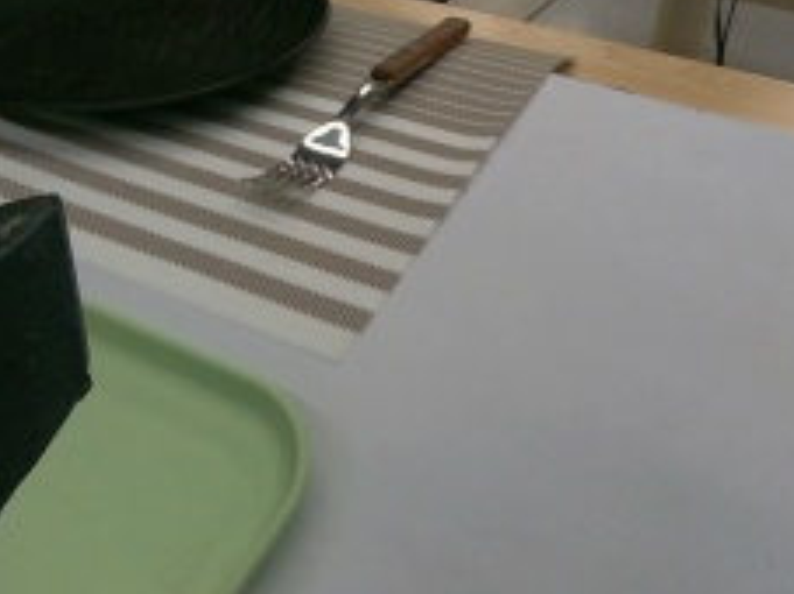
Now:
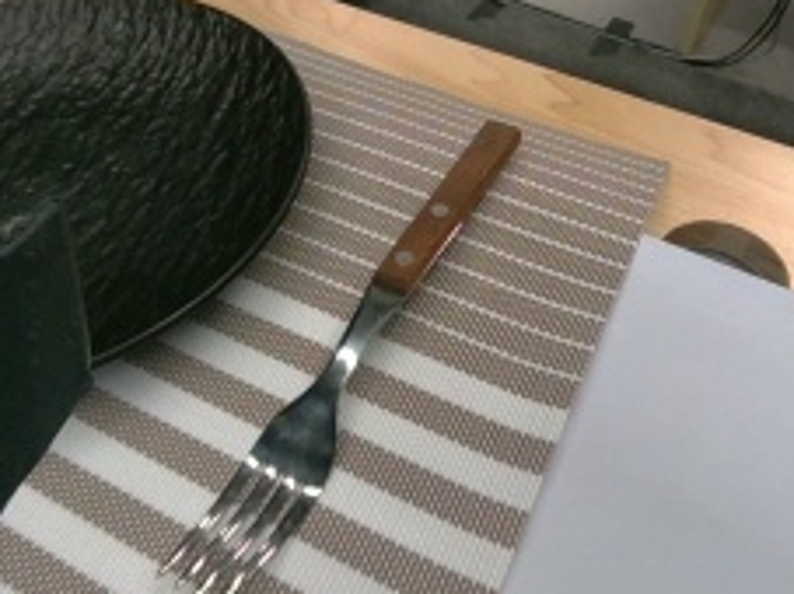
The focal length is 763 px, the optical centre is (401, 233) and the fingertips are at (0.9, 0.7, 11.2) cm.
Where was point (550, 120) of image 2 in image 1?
[495, 39]
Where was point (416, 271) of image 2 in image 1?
[398, 72]
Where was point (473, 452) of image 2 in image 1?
[434, 156]
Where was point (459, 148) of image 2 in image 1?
[430, 28]
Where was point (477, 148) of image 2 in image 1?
[441, 25]
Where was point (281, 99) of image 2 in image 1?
out of view
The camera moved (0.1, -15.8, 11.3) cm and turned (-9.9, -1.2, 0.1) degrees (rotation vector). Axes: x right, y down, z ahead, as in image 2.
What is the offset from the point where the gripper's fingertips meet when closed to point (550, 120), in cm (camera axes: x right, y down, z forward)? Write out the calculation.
In image 1: (495, 39)
Lens distortion: small
Corrected for the turn = (495, 39) rotated by (9.9, 1.2, -0.1) degrees = (517, -110)
Shift in y = -110 - 120 = -230 px
Pixels from centre = -110 - 233 = -343 px
Depth = (focal length * move down - pixels from centre * move ahead) / shift = (763 * (-15.8) - (-343) * 11.3) / (-230) = (-12055.4 - (-3875.9)) / (-230) = -8179.5 / (-230) = 35.6 cm
Right of the camera = (x - centre x) * depth / focal length = (550 - 401) * 35.6 / 763 = 7.0 cm
Down from the camera = (y - centre y) * depth / focal length = (120 - 233) * 35.6 / 763 = -5.3 cm
Offset = (right, down, depth) - fingertips = (7.0, -5.3, 35.6) - (0.9, 0.7, 11.2) = (6.1, -6.0, 24.4) cm
Would closing now pinch that exact spot? no
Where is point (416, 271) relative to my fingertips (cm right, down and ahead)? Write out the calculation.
In image 1: (398, 72)
Lens distortion: small
Corrected for the turn = (398, 72) rotated by (9.9, 1.2, -0.1) degrees = (414, -72)
Shift in y = -72 - 271 = -343 px
Pixels from centre = -72 - 233 = -305 px
Depth = (focal length * move down - pixels from centre * move ahead) / shift = (763 * (-15.8) - (-305) * 11.3) / (-343) = (-12055.4 - (-3446.5)) / (-343) = -8608.9 / (-343) = 25.1 cm
Right of the camera = (x - centre x) * depth / focal length = (416 - 401) * 25.1 / 763 = 0.5 cm
Down from the camera = (y - centre y) * depth / focal length = (271 - 233) * 25.1 / 763 = 1.3 cm
Offset = (right, down, depth) - fingertips = (0.5, 1.3, 25.1) - (0.9, 0.7, 11.2) = (-0.4, 0.6, 13.9) cm
Would closing now pinch that exact spot? no
